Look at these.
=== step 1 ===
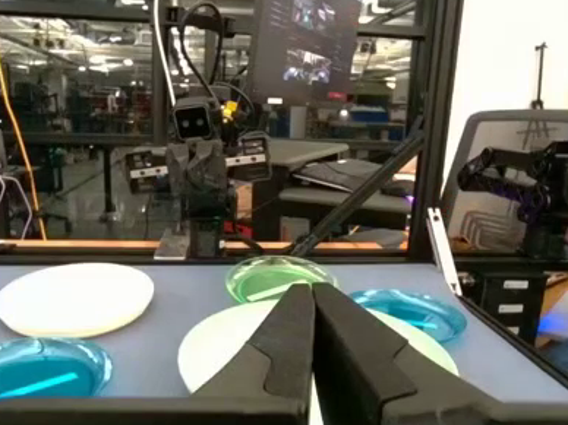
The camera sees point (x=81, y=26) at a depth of 329cm.
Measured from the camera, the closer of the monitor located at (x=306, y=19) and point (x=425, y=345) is point (x=425, y=345).
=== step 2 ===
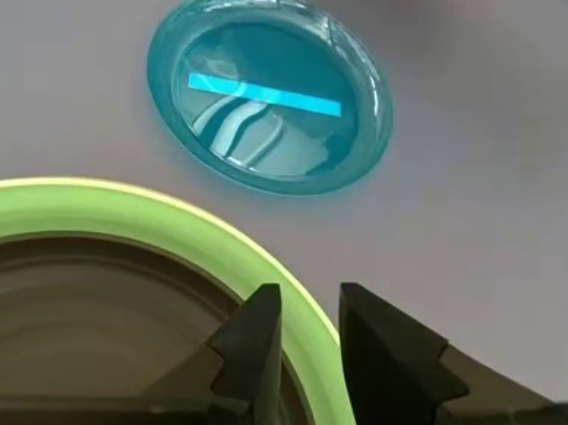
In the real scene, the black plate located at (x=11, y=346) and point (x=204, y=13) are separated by 23cm, point to point.
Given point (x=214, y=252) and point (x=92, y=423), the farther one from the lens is point (x=214, y=252).
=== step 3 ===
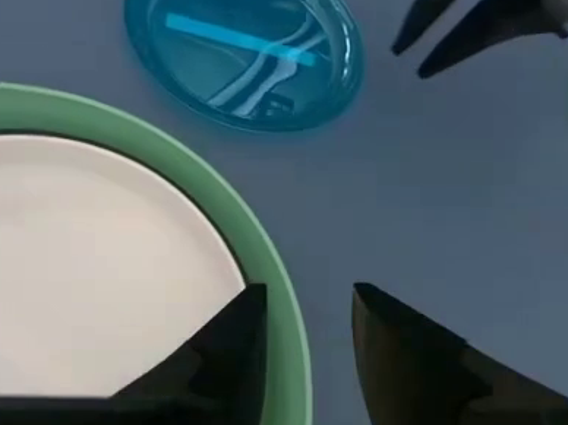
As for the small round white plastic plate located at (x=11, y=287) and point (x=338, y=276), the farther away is point (x=338, y=276).
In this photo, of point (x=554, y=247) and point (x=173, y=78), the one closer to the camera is point (x=173, y=78).
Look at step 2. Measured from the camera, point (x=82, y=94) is 26cm away.
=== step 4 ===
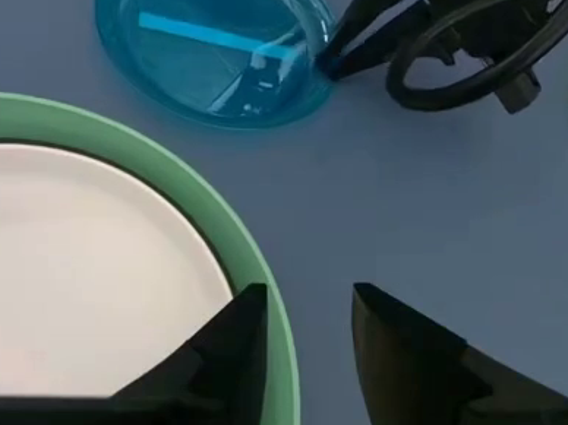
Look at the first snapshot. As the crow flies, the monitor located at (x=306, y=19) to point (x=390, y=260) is 73cm.
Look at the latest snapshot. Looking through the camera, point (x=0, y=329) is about 20cm away.
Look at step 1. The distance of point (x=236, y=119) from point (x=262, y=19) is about 51cm.
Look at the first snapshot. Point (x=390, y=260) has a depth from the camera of 83cm.
